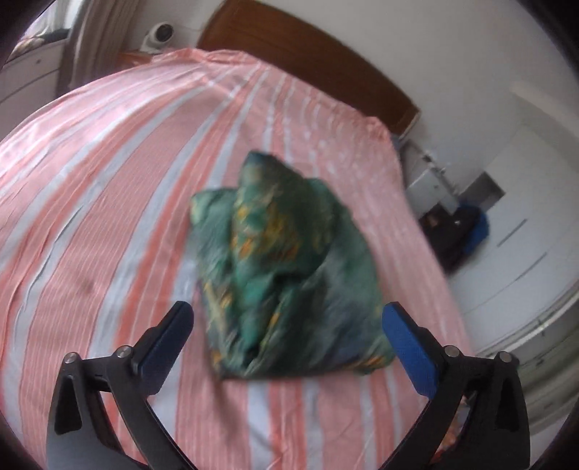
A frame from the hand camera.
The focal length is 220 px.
**Locate a headboard with one point.**
column 311, row 60

**The striped bed at column 109, row 203 — depth?**
approx. 9.1 inches

